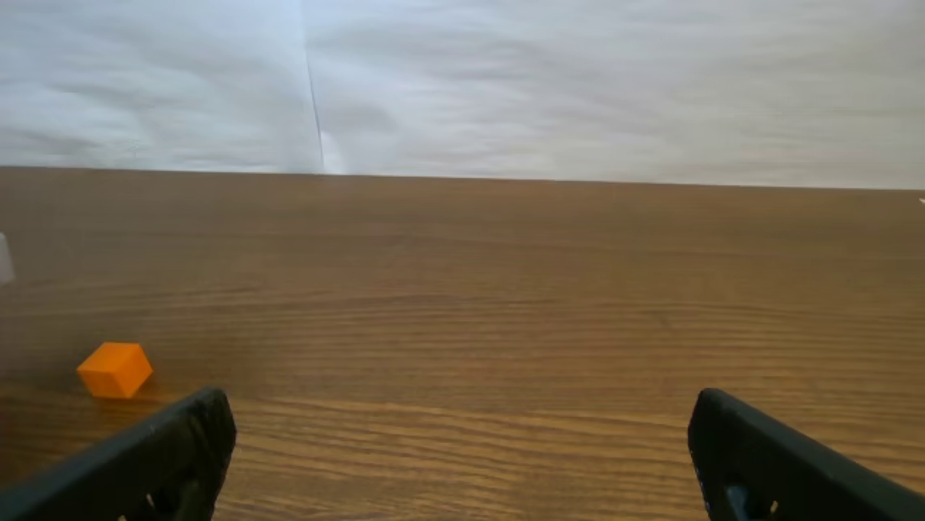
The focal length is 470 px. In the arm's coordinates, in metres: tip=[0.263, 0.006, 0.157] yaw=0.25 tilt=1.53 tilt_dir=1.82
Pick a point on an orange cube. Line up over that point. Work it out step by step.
Orange cube: pixel (113, 371)
Spot straight below the gripper: below the image
Error right in the image ≈ -0.229 m
Error up in the image ≈ 0.153 m
Image right, in the arm's axes = (cos(yaw), sin(yaw)) = (cos(0.25), sin(0.25)) = (0.969, 0.247)
Image up, in the arm's axes = (-sin(yaw), cos(yaw)) = (-0.247, 0.969)
Move = error right · image right + error up · image up = -0.229 · (0.969, 0.247) + 0.153 · (-0.247, 0.969) = (-0.260, 0.092) m
Goal = tip + move = (0.263, 0.006) + (-0.260, 0.092) = (0.003, 0.098) m
Distance to move = √((-0.260)² + 0.092²) = 0.276 m
Lined up already (within 0.02 m)? 0.276 ≥ 0.02, so no
